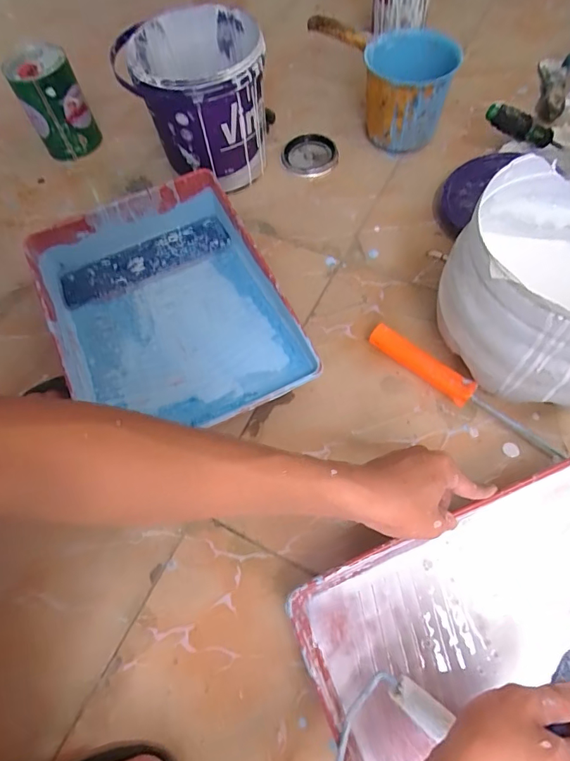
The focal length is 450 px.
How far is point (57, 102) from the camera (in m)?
0.737
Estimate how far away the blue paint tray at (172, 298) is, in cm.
60.5
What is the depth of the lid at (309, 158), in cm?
79.0
